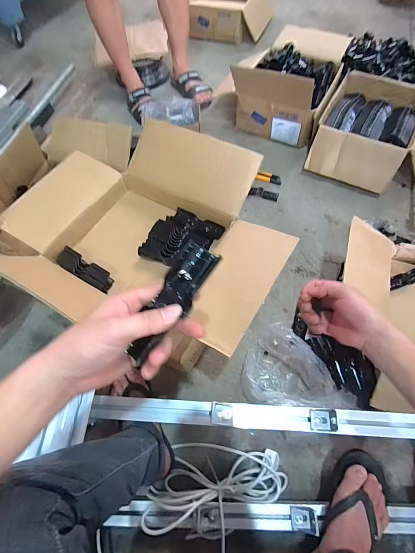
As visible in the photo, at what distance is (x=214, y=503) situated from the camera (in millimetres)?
575

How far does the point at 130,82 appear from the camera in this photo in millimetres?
1188

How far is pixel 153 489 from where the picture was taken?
0.613m

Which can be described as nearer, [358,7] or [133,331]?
[133,331]

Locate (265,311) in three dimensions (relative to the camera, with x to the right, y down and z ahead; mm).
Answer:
(160, 96, 818)

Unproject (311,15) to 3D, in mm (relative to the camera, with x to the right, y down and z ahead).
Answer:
(587, -1476, 1693)

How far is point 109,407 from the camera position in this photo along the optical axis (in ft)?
1.878

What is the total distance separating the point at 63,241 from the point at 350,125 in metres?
0.993

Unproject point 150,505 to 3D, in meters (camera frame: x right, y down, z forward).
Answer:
(-0.110, 0.438, 0.572)

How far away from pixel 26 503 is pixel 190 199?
58.9 centimetres

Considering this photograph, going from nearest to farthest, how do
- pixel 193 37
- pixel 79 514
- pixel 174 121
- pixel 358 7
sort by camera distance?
1. pixel 79 514
2. pixel 174 121
3. pixel 193 37
4. pixel 358 7

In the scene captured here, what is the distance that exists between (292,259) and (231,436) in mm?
503

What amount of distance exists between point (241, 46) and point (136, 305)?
1638 mm

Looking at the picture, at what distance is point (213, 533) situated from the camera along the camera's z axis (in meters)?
0.552

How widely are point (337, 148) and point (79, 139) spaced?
0.807m

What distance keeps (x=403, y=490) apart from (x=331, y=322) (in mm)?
464

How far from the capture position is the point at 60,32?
170.6cm

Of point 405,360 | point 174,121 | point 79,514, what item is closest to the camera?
point 79,514

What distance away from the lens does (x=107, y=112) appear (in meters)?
1.360

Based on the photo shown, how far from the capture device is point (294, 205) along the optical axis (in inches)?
38.37

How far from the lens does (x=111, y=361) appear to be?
26.3cm

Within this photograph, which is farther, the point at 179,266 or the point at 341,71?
the point at 341,71

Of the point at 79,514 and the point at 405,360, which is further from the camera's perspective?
the point at 405,360
